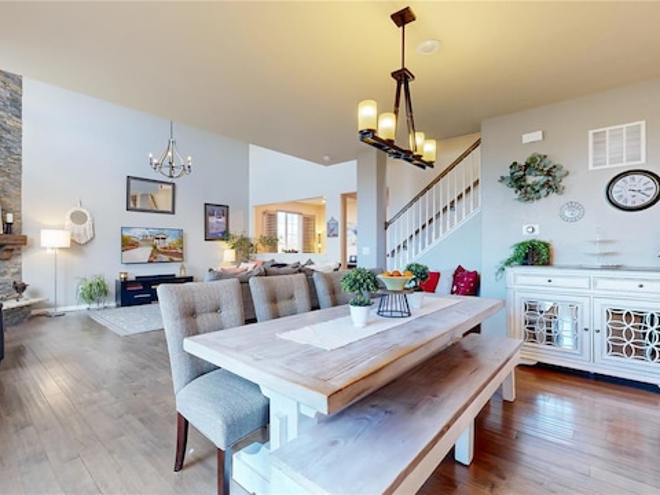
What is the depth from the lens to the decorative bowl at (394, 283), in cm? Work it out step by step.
Edges: (378, 277), (411, 279)
Actual span parallel to the image plane ~ 19.0 cm
Apparent span = sqrt((411 - 378)**2 + (279 - 277)**2) = 33 px
Focal length ~ 340 px
Distance from the camera = focal length * actual span / apparent span = 340 * 19.0 / 33 = 195.8 cm
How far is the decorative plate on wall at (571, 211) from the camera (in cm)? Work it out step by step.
Edges: (559, 211), (584, 211)
Actual span parallel to the image plane ~ 25.4 cm
Apparent span = 584 - 559 = 25 px
Distance from the camera = focal length * actual span / apparent span = 340 * 25.4 / 25 = 345.4 cm
